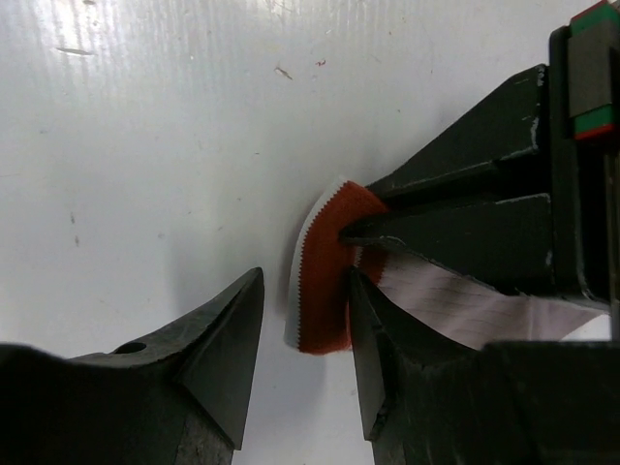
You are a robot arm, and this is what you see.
Question: How far into the scene is the surface at [294, 174], counting from the camera? Say it as you would aloud.
Answer: one hundred forty-seven millimetres

Question: Between the surface at [0, 129] and the surface at [567, 91], which is nearer the lens?
Answer: the surface at [567, 91]

Question: what depth is the surface at [363, 266] at
Say it as you would aloud.
Answer: one hundred fifty-five millimetres

Question: distance the surface at [582, 127] and the surface at [379, 346]
Say it as you would aloud.
Answer: sixty millimetres

Question: Estimate the distance between the camera and the surface at [279, 33]. Say it as you would aloud.
Answer: one hundred thirty-two millimetres

Question: The surface at [0, 129] and the surface at [567, 91]: distance? Say it as you would aloud.
Answer: one hundred fifty-five millimetres

Question: How much distance separates the camera from the surface at [582, 127]? Say it as you would aloud.
Answer: seventy-five millimetres

